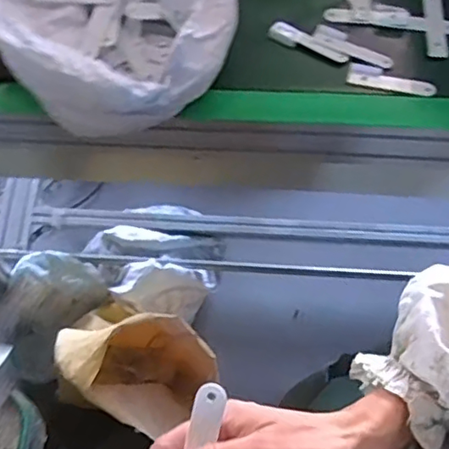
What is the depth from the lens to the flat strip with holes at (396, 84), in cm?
66.6
